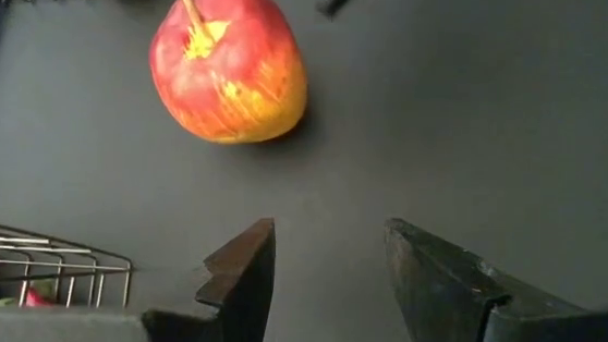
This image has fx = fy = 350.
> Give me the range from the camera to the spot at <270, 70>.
15.7 cm
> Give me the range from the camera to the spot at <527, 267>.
18.6 cm
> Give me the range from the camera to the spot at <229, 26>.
15.5 cm
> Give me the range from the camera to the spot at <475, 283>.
6.1 cm
